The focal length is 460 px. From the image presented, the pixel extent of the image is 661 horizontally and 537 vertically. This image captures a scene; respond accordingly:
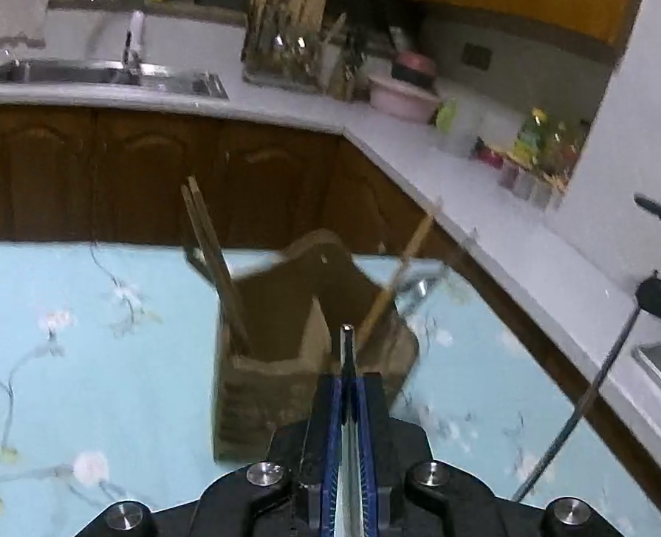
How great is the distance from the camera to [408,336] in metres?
0.346

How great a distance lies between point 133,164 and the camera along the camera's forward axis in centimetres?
117.1

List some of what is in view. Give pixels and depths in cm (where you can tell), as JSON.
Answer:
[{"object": "white counter", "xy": [439, 156]}, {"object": "sink", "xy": [100, 71]}, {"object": "blue floral tablecloth", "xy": [18, 399], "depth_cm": 32.9}, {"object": "wooden utensil holder", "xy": [292, 370], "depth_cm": 31.3}, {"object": "metal chopstick", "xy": [351, 496]}, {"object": "knife block", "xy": [288, 23], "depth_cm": 142.1}]

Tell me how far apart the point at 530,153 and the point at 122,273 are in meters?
1.167

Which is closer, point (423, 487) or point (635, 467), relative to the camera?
point (423, 487)

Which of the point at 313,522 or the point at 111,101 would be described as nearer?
the point at 313,522

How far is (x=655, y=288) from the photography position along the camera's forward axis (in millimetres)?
189

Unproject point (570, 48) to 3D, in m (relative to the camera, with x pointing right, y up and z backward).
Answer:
(0.737, 0.685, -1.151)

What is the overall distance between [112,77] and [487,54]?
4.341 feet

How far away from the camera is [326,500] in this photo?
7.5 cm

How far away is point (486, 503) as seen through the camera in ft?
0.224

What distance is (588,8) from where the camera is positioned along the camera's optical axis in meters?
0.791

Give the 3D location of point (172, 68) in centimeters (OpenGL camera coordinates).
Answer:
(-58.9, 74.0, -150.5)

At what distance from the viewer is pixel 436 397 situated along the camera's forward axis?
49.1 centimetres

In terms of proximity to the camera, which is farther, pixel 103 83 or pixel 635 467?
pixel 103 83

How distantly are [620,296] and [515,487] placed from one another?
22.08 inches

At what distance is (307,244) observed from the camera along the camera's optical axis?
341mm

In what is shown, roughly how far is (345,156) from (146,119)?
58.1cm
